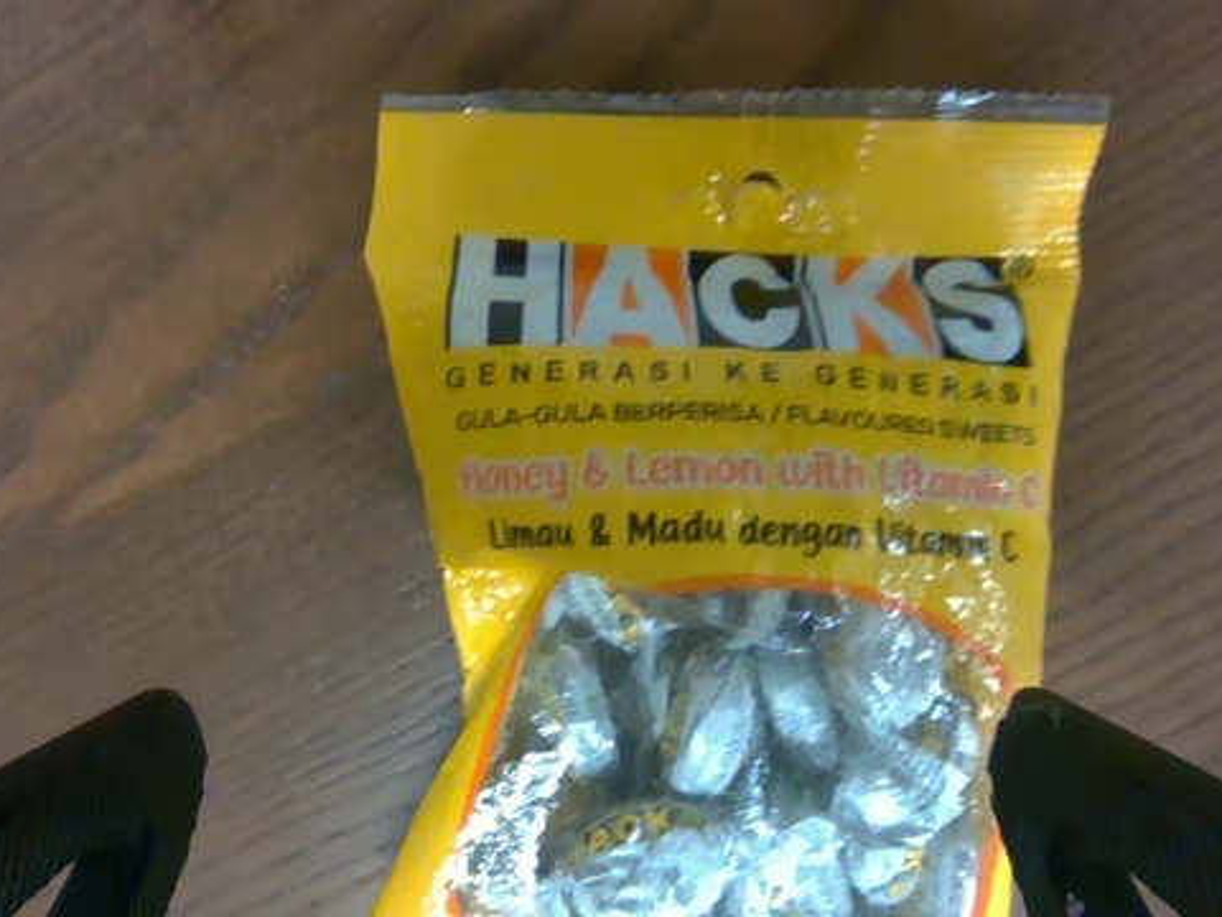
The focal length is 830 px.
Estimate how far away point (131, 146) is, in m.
0.161
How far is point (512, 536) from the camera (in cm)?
11.8
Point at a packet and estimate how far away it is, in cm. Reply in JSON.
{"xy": [729, 289], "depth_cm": 12.1}
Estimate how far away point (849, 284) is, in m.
0.121
